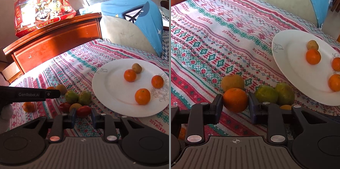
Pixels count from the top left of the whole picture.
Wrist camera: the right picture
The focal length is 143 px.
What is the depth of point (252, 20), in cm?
32.8
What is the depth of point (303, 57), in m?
0.265
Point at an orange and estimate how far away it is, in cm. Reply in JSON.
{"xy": [235, 99], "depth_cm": 13.6}
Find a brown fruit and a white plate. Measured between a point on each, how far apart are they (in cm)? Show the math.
Brown fruit: pixel (232, 82), depth ≈ 17.6 cm
White plate: pixel (297, 68), depth ≈ 23.8 cm
Difference in the image plane ≈ 11.4 cm
Depth difference = 23.8 - 17.6 = 6.2 cm
Total distance = sqrt(difference in the image plane^2 + depth difference^2) = sqrt(11.4^2 + 6.2^2) = 13.0 cm
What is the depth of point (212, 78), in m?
0.198
